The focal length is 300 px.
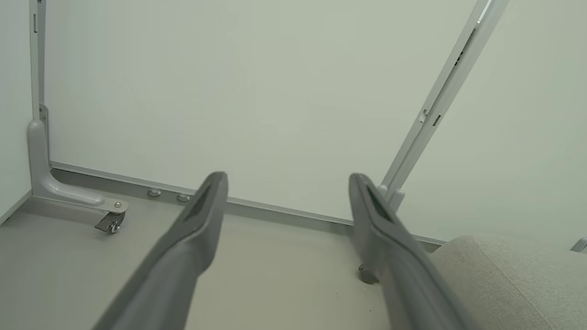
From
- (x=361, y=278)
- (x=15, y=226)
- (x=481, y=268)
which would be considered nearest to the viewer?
(x=481, y=268)

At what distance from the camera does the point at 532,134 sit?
0.956 metres

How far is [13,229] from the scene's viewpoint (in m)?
0.639

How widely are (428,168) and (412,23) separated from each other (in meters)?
0.444

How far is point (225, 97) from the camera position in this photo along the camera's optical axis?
75.9 cm

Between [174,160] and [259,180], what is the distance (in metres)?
0.248

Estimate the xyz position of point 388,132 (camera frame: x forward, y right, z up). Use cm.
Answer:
(88.7, 27.7, 9.6)

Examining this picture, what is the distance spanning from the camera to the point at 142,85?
71.2 centimetres

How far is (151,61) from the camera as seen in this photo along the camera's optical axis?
68.8cm

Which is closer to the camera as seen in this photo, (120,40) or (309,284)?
(120,40)

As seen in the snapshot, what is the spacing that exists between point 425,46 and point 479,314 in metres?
0.622

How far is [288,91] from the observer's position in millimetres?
779

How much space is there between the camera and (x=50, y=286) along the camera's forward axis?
570mm

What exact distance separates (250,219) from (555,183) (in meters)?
1.073

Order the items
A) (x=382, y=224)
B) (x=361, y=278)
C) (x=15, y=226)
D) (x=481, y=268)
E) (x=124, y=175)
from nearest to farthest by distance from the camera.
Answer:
(x=382, y=224) < (x=481, y=268) < (x=15, y=226) < (x=124, y=175) < (x=361, y=278)

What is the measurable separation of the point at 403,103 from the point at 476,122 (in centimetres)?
24.6

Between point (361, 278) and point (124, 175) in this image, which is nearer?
point (124, 175)

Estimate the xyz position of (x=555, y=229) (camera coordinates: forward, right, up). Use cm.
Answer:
(119.7, 103.4, -25.6)

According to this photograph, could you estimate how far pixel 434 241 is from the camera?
1122 mm

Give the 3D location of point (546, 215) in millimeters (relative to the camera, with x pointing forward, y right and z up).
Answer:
(1149, 954, -191)

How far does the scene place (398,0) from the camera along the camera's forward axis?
0.716 m

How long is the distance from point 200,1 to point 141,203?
57.3 cm

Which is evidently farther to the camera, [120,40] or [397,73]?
[397,73]
